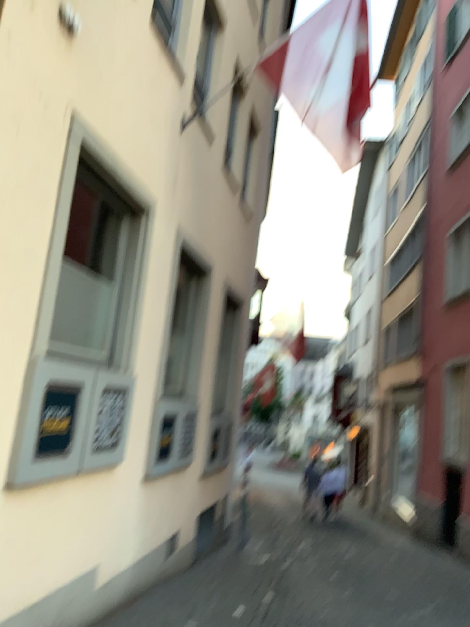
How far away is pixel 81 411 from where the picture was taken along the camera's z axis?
11.3ft

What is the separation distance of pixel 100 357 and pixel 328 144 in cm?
279

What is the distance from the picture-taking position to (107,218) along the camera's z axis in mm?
4301

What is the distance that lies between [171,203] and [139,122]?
90 centimetres

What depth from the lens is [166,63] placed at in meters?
4.70

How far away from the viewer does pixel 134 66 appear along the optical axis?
402 centimetres

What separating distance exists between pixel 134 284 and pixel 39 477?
1785mm

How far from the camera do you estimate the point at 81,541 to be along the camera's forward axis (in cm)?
368

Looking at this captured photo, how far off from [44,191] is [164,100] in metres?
2.13

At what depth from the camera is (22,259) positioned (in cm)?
281

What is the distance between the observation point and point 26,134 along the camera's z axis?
277 centimetres

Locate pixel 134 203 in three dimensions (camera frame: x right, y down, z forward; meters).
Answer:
(-0.82, -0.85, 4.30)

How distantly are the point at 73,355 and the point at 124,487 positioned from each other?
1.55 meters

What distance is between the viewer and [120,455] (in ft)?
13.8

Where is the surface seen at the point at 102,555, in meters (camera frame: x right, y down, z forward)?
(-1.02, 1.93, 4.06)

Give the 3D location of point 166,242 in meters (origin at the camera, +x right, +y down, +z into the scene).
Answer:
(-0.62, -0.58, 4.77)

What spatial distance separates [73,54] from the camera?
3162 mm

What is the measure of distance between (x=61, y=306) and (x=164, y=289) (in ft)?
4.76
